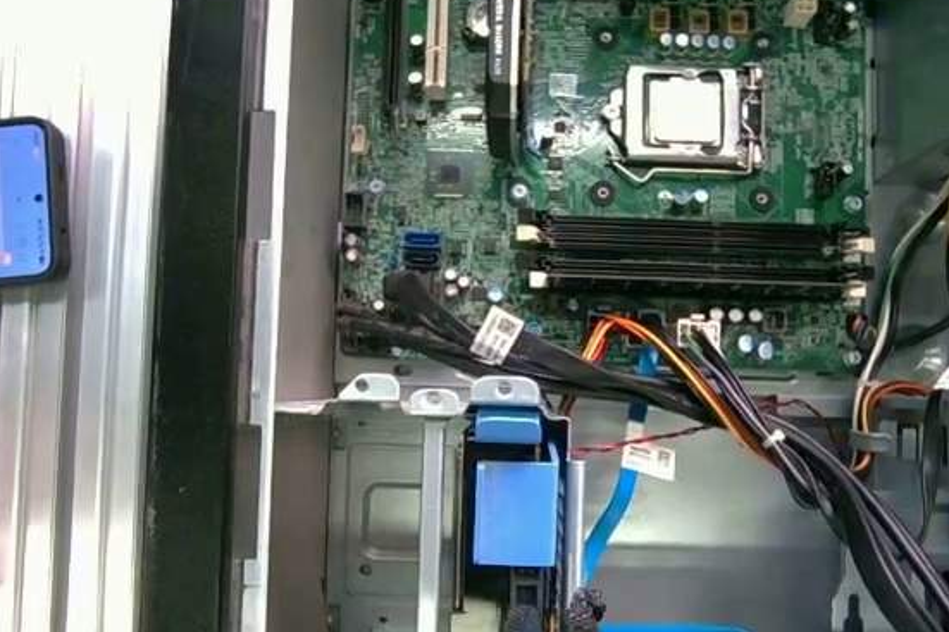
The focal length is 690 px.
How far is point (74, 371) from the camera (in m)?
0.329
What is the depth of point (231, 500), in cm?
15.8
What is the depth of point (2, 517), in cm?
32.7
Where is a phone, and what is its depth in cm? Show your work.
Position in the image: (0, 202)
Opposite edges: (14, 119), (14, 285)
Apparent size = 285 − 119 = 166 px
True size ≈ 7.9 cm
Depth = focal length × true size / apparent size = 690 × 7.9 / 166 = 32.8 cm
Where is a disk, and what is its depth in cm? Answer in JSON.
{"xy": [514, 505], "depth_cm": 17.3}
